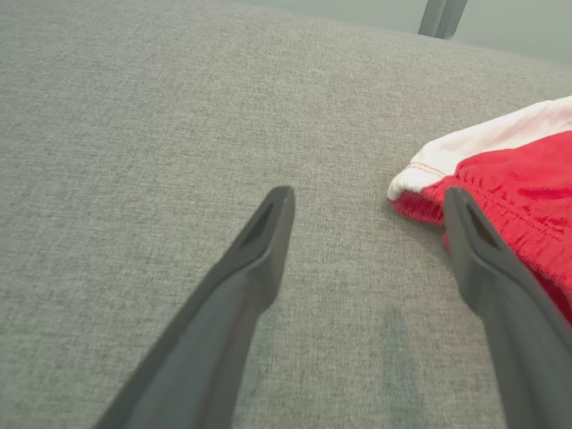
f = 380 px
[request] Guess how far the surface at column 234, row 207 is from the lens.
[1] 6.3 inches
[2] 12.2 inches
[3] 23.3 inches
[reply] [1] 6.3 inches
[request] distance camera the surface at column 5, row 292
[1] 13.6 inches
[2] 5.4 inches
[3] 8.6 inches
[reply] [2] 5.4 inches
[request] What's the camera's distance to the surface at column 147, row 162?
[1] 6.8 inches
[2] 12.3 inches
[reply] [1] 6.8 inches
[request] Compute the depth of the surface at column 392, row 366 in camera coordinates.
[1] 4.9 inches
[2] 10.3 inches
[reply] [1] 4.9 inches
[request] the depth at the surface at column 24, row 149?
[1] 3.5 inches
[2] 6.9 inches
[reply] [2] 6.9 inches
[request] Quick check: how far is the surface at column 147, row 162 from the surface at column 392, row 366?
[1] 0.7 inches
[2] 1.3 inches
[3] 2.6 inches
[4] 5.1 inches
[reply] [4] 5.1 inches
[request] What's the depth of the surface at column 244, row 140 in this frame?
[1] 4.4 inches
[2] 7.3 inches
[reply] [2] 7.3 inches
